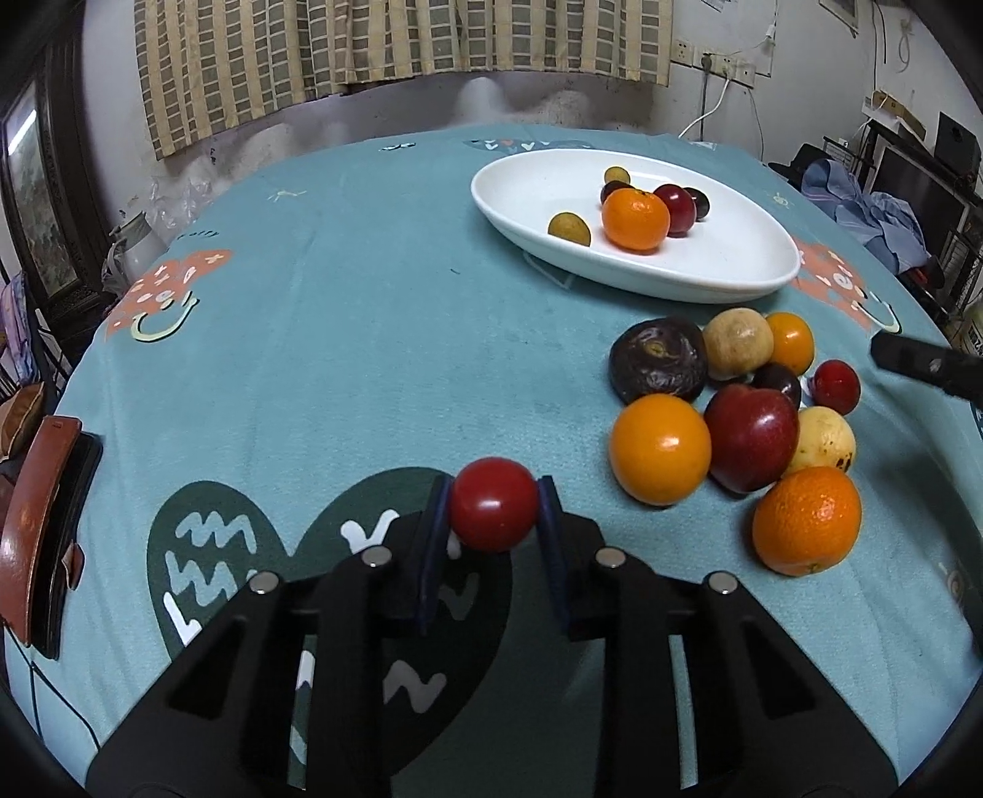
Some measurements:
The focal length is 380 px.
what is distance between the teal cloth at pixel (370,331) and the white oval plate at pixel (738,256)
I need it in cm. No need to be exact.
27 cm

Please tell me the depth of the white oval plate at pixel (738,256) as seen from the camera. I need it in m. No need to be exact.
0.23 m

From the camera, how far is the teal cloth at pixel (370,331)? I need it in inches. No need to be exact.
7 in

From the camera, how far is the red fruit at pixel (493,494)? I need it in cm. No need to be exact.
11 cm

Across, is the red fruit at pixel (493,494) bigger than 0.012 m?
yes

